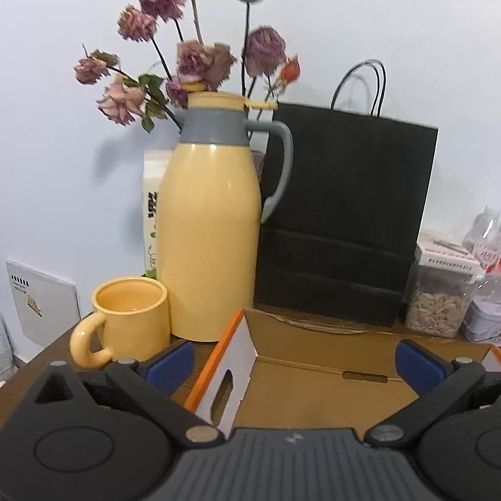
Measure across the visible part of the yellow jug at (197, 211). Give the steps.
Real size ≈ 13.1 cm
Endpoints: (158, 200), (259, 229)
Size in pixels = √((259 - 158)² + (229 - 200)²) = 105 px
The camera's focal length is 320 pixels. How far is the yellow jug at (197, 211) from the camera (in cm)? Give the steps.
Distance = focal length × real size / size in pixels = 320 × 13.1 / 105 = 39.9 cm
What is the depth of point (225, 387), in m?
0.277
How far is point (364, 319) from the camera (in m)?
0.511
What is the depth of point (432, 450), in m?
0.051
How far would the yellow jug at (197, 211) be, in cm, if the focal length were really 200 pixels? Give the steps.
Distance = focal length × real size / size in pixels = 200 × 13.1 / 105 = 25.0 cm
